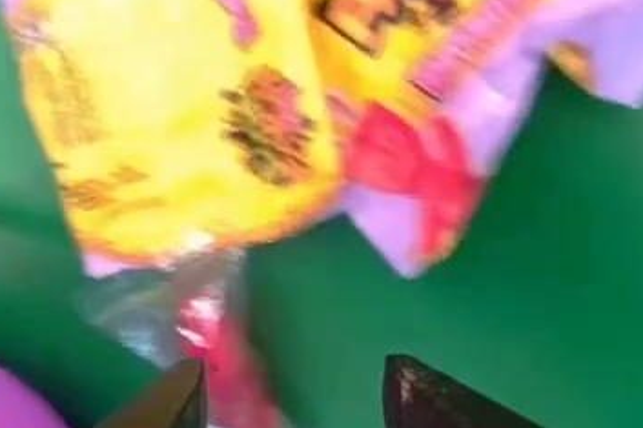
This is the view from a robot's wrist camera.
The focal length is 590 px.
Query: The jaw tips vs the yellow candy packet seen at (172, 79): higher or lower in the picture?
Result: lower
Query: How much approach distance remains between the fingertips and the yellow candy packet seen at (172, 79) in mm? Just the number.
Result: 38
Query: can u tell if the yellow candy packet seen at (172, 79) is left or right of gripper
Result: left
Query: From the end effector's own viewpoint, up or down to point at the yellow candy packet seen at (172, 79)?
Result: up
